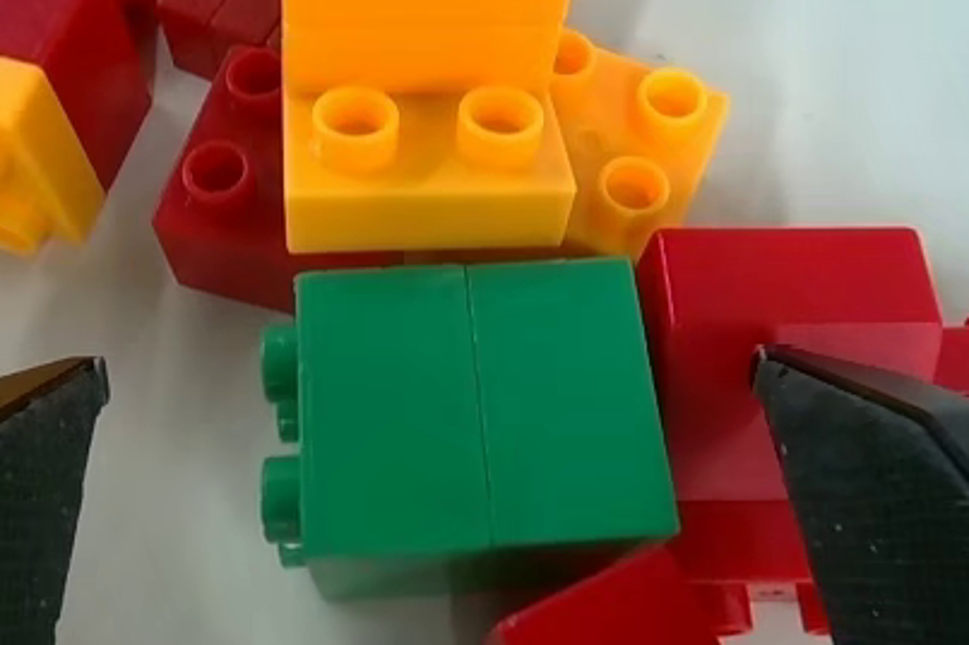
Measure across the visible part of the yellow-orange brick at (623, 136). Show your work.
Real span ≈ 2.5 cm
Edge pixels: (585, 245), (648, 66)
Apparent span = √((648 − 585)² + (245 − 66)²) = 190 px
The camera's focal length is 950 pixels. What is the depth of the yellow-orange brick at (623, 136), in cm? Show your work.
Distance = focal length × real span / apparent span = 950 × 2.5 / 190 = 12.5 cm
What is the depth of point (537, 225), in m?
0.11
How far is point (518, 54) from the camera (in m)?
0.11
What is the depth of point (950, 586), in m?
0.07
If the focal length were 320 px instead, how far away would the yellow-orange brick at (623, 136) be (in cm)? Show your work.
Distance = focal length × real span / apparent span = 320 × 2.5 / 190 = 4.2 cm
